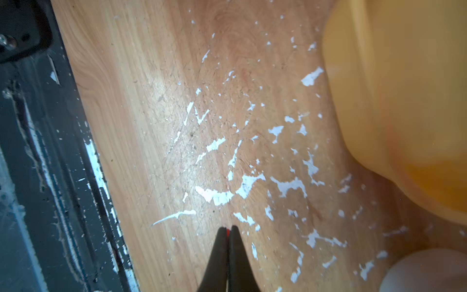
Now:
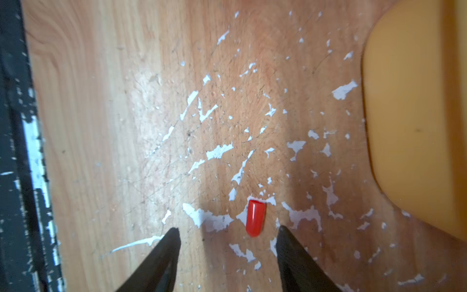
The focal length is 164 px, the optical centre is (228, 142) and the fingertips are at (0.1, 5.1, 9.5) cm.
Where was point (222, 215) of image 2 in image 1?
[225, 192]
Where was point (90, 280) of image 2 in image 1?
[142, 245]
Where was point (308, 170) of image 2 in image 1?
[289, 149]
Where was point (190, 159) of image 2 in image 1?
[195, 153]
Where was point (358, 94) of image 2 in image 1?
[325, 77]
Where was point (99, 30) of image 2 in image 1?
[119, 72]
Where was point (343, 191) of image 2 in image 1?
[322, 162]
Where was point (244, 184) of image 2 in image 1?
[238, 167]
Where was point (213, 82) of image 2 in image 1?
[203, 92]
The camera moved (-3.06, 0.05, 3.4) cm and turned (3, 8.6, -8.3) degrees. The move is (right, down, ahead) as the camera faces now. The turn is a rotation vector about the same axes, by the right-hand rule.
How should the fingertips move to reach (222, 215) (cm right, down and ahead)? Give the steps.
Match in image 1: (225, 192)
Lens distortion: small
Without the rotation = (225, 192) rotated by (-3, -8.6, 8.3) degrees = (192, 200)
Disparity in x = 192 − 222 = -30 px
Pixels from centre = 192 − 228 = -36 px
Depth = (focal length × move right − pixels from centre × move ahead) / disparity = (164 × (-3.06) − (-36) × 3.4) / (-30) = (-501.84 − (-122.4)) / (-30) = -379.44 / (-30) = 12.6 cm
Right of the camera ≈ -0.4 cm
Down from the camera ≈ 5.3 cm
Offset = (right, down, depth) − fingertips = (-0.4, 5.3, 12.6) − (0.1, 5.1, 9.5) = (-0.5, 0.2, 3.1) cm
Between the fingers? no
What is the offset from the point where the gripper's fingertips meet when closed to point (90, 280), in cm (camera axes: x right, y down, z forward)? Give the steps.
Match in image 1: (142, 245)
Lens distortion: small
Without the rotation = (142, 245) rotated by (-3, -8.6, 8.3) degrees = (86, 252)
Disparity in y = 252 − 280 = -28 px
Pixels from centre = 252 − 142 = 110 px
Depth = (focal length × move down − pixels from centre × move ahead) / disparity = (164 × 0.05 − 110 × 3.4) / (-28) = (8.2 − 374) / (-28) = -365.8 / (-28) = 13.1 cm
Right of the camera ≈ -11.0 cm
Down from the camera ≈ 10.4 cm
Offset = (right, down, depth) − fingertips = (-11.0, 10.4, 13.1) − (0.1, 5.1, 9.5) = (-11.1, 5.3, 3.6) cm
Between the fingers? no
